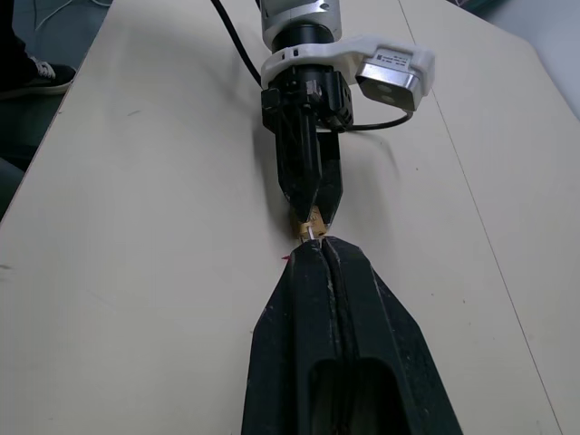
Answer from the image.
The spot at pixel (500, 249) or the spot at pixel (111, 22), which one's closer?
The spot at pixel (111, 22)
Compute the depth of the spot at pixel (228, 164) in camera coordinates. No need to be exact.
26 centimeters
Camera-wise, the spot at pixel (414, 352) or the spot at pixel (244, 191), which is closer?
The spot at pixel (414, 352)
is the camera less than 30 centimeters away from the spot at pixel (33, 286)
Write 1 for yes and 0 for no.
1
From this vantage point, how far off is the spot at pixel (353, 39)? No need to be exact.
22 centimeters
